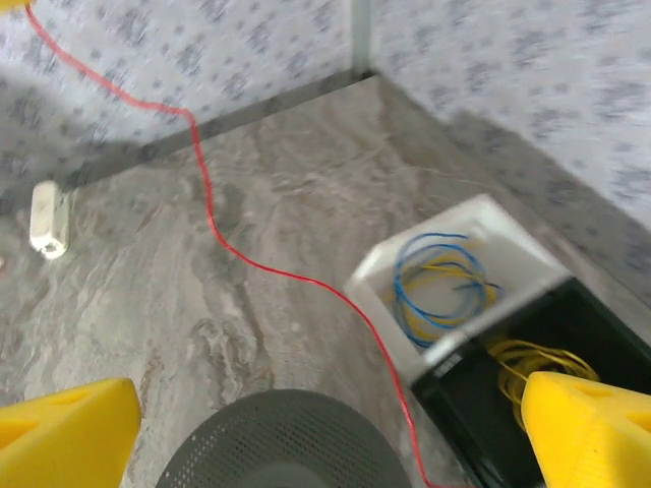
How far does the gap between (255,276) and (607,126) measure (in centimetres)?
41.4

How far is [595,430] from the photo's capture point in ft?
0.230

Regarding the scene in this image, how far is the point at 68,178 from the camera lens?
0.629 metres

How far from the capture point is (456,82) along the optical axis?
1.854 ft

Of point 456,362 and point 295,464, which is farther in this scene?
point 456,362

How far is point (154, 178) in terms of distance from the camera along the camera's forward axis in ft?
1.925

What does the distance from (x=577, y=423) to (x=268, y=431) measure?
0.284 metres

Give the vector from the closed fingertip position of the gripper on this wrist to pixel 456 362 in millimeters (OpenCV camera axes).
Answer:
(110, 66, 245)

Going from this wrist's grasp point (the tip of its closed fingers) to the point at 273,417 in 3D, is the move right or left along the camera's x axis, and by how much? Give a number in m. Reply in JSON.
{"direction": "left", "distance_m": 0.045}

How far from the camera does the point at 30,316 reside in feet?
1.517

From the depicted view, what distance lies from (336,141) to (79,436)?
578 millimetres

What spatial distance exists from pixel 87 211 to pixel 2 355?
0.207m

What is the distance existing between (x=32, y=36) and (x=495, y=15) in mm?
558

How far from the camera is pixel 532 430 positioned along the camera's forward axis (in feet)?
0.297

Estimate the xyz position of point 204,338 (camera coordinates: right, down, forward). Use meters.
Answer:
(-0.134, 0.103, 0.437)

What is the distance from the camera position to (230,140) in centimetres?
62.8

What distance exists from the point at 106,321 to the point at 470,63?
561 millimetres

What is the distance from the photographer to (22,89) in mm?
514

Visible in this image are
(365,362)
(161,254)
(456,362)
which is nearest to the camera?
(456,362)

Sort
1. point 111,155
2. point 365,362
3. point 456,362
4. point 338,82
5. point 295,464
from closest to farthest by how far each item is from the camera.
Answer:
point 295,464
point 456,362
point 365,362
point 111,155
point 338,82

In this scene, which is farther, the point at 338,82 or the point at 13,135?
the point at 338,82

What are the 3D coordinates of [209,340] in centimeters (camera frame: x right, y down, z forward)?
(-12.9, 10.5, 43.5)

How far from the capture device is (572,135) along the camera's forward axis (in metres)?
0.442

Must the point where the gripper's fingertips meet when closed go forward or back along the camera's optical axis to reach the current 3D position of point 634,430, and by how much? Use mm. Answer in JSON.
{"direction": "back", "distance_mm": 29}

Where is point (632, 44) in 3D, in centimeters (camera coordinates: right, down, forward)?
(27.5, -18.0, 35.5)

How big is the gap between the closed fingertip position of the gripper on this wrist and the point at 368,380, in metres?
0.328

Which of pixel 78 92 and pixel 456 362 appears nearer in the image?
pixel 456 362
